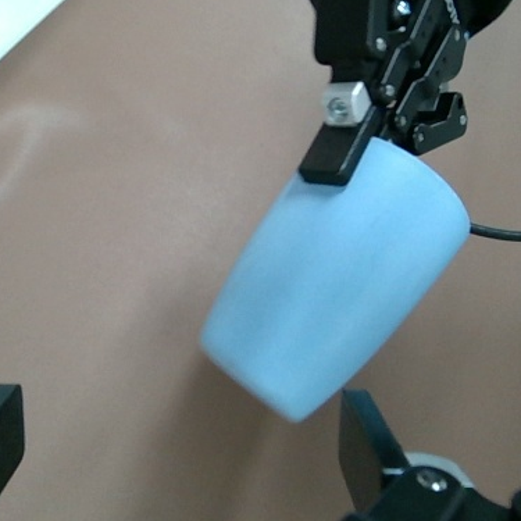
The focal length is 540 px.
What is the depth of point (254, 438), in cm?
51.2
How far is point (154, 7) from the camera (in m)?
0.752
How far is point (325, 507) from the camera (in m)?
0.496
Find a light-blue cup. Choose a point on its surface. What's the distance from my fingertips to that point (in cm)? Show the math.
Where the fingertips would meet: at (183, 419), depth ≈ 16.4 cm
Light-blue cup: at (338, 264), depth ≈ 20.0 cm
Forward = object depth − fingertip depth = 20.0 − 16.4 = 3.6 cm
Right of the fingertips ≈ 5.5 cm
Down from the fingertips ≈ -4.4 cm
Total distance = √(forward² + right² + down²) = √(3.6² + 5.5² + (-4.4)²) = 7.9 cm
